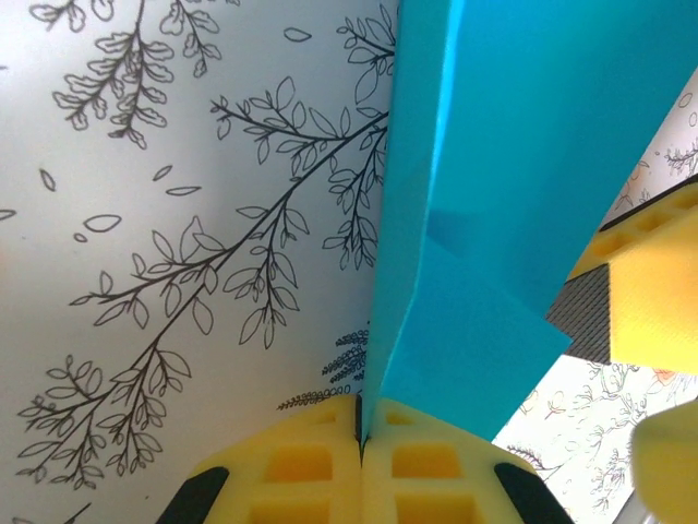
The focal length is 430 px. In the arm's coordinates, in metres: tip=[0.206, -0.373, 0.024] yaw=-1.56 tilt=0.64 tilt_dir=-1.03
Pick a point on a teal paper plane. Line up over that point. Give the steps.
Teal paper plane: pixel (513, 164)
Spot straight below the gripper: (340, 402)
Error right in the image ≈ 0.046 m
Error up in the image ≈ 0.056 m
Image right, in the arm's axes = (cos(yaw), sin(yaw)) = (cos(-1.56), sin(-1.56)) = (0.011, -1.000)
Image up, in the arm's axes = (-sin(yaw), cos(yaw)) = (1.000, 0.011)
Move = error right × image right + error up × image up = 0.046 × (0.011, -1.000) + 0.056 × (1.000, 0.011) = (0.057, -0.045) m
Target = tip + move = (0.206, -0.373) + (0.057, -0.045) = (0.263, -0.418) m
Length of the move = √(0.057² + (-0.045)²) = 0.073 m
Lined up before moving (within 0.02 m)? 0.073 ≥ 0.02, so no
